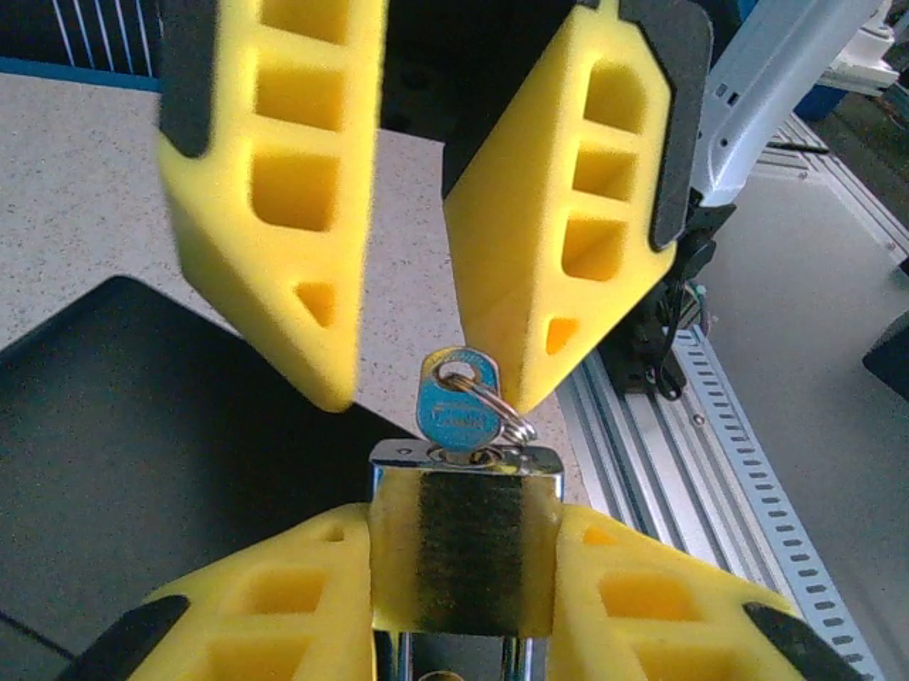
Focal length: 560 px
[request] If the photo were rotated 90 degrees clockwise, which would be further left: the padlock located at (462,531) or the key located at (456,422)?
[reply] the padlock
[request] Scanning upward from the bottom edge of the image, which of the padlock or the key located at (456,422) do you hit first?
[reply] the padlock
